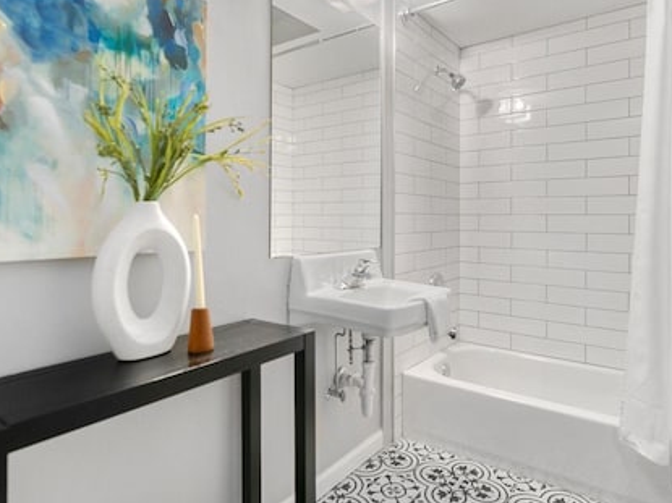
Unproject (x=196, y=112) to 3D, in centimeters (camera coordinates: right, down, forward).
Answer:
(-37, -37, 119)

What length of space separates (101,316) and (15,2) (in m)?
0.72

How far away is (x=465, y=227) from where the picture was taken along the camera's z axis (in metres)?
2.84

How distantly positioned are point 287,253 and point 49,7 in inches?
38.9

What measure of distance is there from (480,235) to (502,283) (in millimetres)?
337

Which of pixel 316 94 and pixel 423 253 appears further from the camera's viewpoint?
pixel 423 253

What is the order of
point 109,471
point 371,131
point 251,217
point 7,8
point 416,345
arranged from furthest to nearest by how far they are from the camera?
point 416,345
point 371,131
point 251,217
point 109,471
point 7,8

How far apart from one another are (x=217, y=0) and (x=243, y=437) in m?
1.46

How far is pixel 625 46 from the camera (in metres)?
2.19

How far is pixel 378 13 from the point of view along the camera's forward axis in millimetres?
2094

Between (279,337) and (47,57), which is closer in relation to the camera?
(47,57)

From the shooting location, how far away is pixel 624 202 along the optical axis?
7.38 feet

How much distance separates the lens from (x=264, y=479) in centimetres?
168

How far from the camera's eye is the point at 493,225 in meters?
2.71

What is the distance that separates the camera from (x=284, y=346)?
1297 millimetres

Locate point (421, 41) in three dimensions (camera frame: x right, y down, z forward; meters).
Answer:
(0.49, -1.20, 2.40)

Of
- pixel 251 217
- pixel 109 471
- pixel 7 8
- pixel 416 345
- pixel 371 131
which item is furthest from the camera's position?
pixel 416 345

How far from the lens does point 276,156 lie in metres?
1.65

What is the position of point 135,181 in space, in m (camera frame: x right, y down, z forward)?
(-0.49, -0.18, 1.13)

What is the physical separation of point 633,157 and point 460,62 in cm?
122

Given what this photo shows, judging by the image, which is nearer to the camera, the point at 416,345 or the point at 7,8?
the point at 7,8

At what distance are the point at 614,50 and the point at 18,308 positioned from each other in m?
2.79

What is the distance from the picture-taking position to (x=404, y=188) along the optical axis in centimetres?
231
